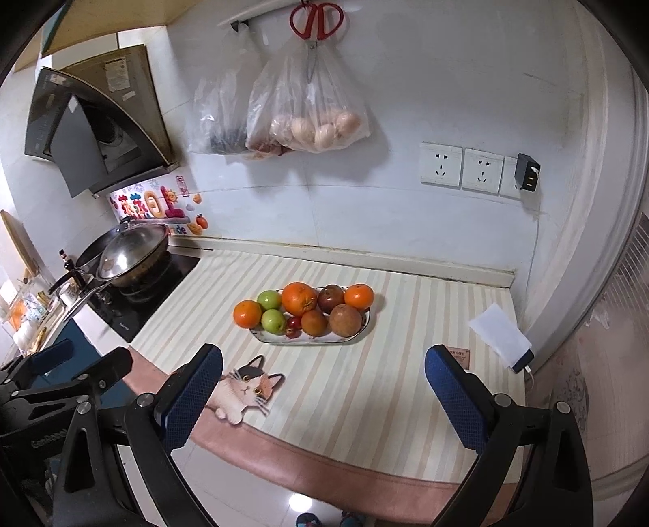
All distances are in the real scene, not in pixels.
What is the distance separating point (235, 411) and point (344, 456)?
8.88 inches

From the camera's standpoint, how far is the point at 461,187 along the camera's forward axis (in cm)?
45.2

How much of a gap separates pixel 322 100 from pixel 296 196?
28.4 centimetres

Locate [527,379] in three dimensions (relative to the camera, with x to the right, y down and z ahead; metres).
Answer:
(0.443, 0.225, 0.373)

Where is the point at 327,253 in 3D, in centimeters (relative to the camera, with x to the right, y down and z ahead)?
(1.2, -6.2, 70.8)

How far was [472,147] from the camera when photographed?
15.18 inches

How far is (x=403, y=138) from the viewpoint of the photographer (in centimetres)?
43.2

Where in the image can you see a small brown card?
(458,357)

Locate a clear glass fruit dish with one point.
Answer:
(311, 338)

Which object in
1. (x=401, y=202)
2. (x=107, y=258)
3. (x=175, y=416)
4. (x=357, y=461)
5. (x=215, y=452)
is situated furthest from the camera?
(x=107, y=258)

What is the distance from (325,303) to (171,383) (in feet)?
1.54

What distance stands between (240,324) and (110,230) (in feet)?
3.54

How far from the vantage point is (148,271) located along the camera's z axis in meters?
0.67

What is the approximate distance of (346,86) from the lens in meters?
0.36

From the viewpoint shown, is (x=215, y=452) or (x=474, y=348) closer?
(x=215, y=452)

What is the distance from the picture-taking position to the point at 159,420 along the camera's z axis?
0.06m

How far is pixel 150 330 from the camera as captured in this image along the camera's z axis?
609 millimetres

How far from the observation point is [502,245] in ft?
1.63

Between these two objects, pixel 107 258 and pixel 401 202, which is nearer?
pixel 401 202
